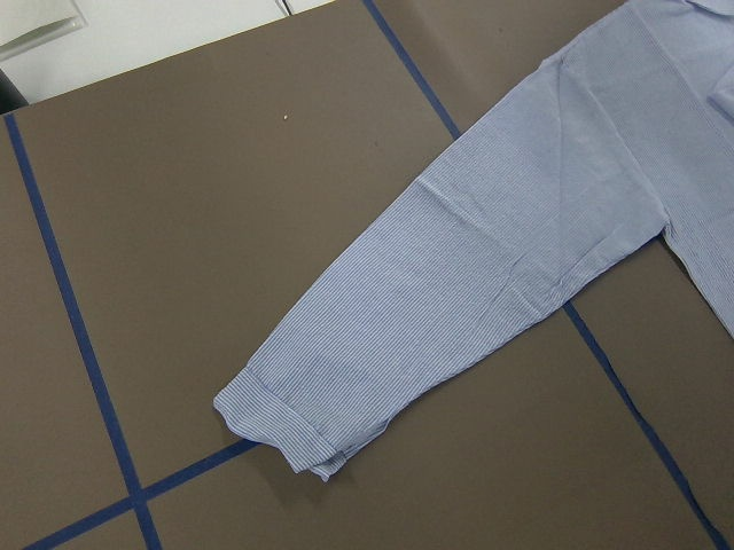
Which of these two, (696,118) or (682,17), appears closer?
(696,118)

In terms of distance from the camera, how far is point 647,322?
492 millimetres

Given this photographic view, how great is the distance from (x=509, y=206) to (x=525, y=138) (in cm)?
8.4

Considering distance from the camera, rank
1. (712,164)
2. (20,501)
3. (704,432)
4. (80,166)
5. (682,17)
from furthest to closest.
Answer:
(682,17) > (712,164) > (80,166) > (704,432) > (20,501)

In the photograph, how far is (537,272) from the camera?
19.76 inches

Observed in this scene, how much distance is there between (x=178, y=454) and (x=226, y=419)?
4.7 cm

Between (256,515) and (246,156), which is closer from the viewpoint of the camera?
(256,515)

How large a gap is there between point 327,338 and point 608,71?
0.432 metres

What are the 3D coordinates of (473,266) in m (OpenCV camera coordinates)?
(0.099, -0.011, 0.502)

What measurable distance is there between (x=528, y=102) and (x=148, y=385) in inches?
18.36

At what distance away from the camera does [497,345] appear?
475 millimetres

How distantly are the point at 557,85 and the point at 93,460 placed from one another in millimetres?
576

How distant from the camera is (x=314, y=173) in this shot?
52.8 cm

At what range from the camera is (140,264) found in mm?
485

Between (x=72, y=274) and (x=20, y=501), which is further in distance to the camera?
(x=72, y=274)

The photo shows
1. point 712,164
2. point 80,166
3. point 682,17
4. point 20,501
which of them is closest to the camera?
point 20,501

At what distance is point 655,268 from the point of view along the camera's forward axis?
20.15 inches

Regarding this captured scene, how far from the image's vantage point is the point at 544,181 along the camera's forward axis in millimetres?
537

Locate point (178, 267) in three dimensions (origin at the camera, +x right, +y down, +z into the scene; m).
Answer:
(-0.172, -0.010, 0.486)

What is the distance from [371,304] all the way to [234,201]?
0.166m

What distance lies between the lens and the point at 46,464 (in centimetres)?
42.2

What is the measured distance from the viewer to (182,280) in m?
0.482

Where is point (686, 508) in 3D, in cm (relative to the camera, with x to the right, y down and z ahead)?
(26.3, 19.0, 43.7)
